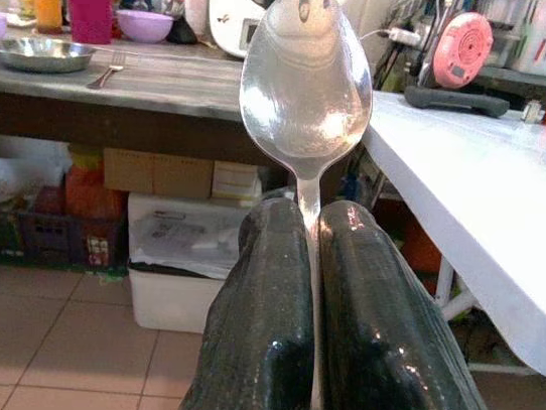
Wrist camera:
> Do you know how wide the bowl at (144,26) is in centimetres?
Approx. 6.8 cm
> What distance separates the spoon from the camera in centimetres?
Approx. 12.2 cm
> Determine the length of the bowl at (144,26). Answer in centimetres.
Approx. 11.8 cm
